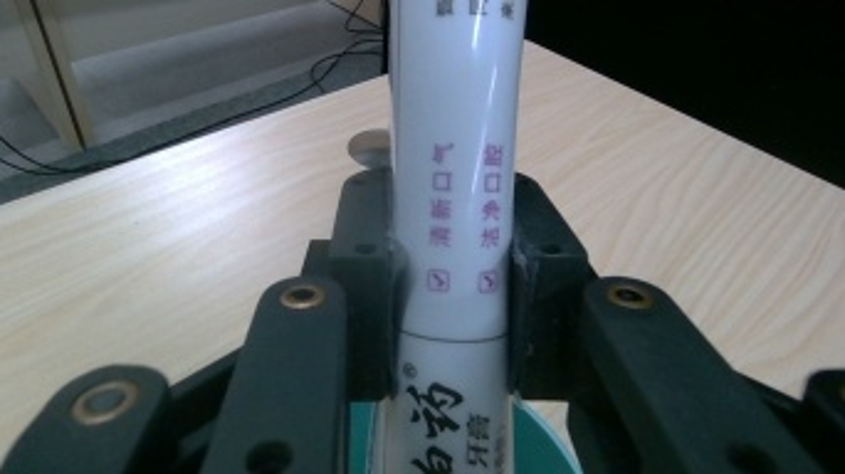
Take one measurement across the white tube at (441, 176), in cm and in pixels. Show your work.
True span ~ 1.8 cm
Edges: (393, 176), (512, 178)
Span in the image = sqrt((512 - 393)**2 + (178 - 176)**2) = 119 px
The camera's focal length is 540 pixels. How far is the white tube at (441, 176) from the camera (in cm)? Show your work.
Depth = focal length * true span / span in the image = 540 * 1.8 / 119 = 8.2 cm
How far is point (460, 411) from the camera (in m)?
0.084
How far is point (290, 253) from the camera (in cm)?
30.9
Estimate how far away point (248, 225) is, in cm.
32.2
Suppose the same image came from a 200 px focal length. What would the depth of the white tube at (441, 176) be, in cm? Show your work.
Depth = focal length * true span / span in the image = 200 * 1.8 / 119 = 3.0 cm
